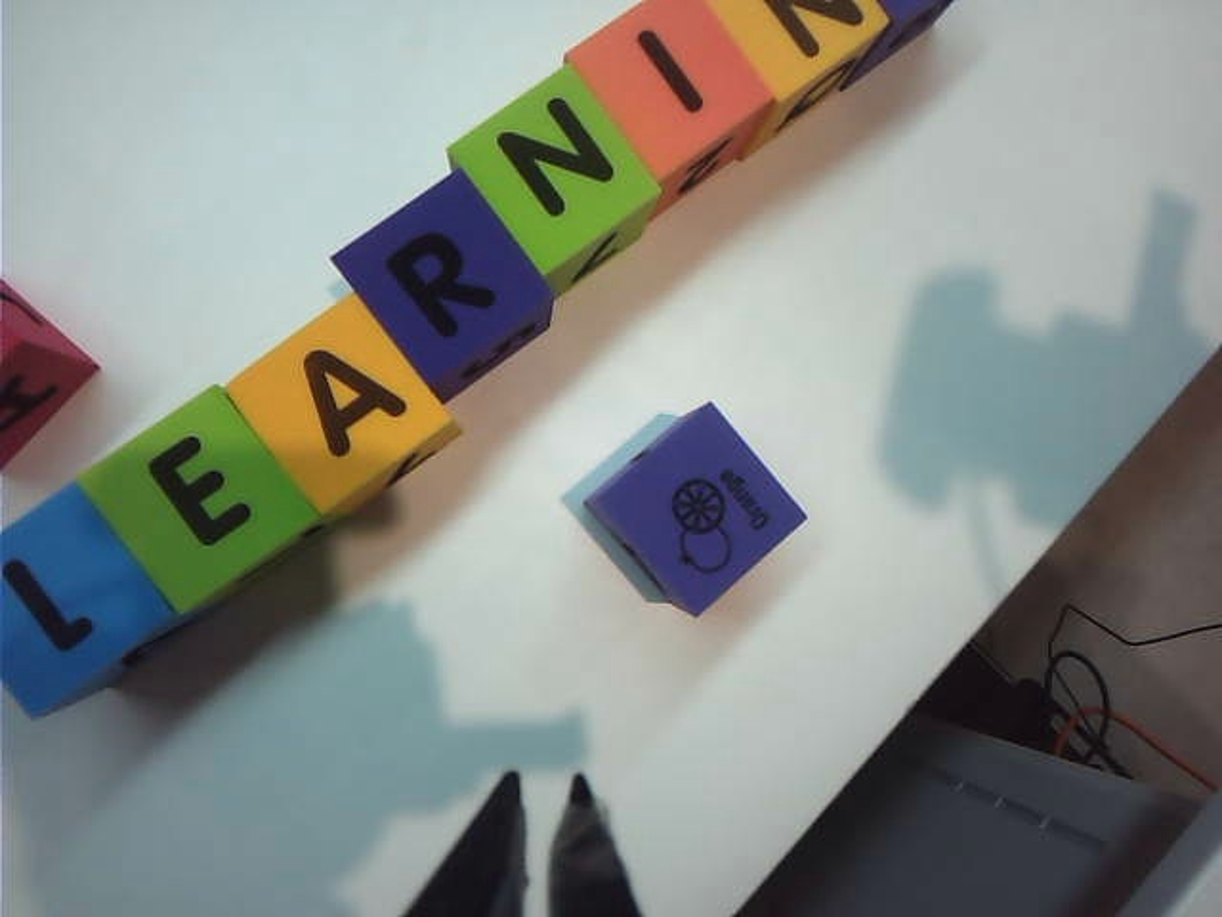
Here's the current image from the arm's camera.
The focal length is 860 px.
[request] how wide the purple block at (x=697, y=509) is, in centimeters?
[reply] 5.2 cm
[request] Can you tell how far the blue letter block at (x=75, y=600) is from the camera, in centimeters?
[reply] 25.6 cm
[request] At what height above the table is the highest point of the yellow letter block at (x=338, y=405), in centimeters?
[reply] 5.2 cm
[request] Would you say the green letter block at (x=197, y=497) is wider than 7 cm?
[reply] no
